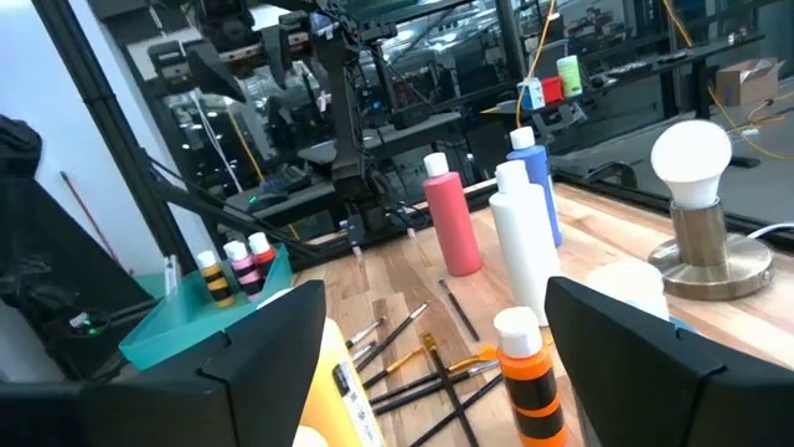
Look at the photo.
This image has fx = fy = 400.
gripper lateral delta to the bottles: 5 centimetres to the right.
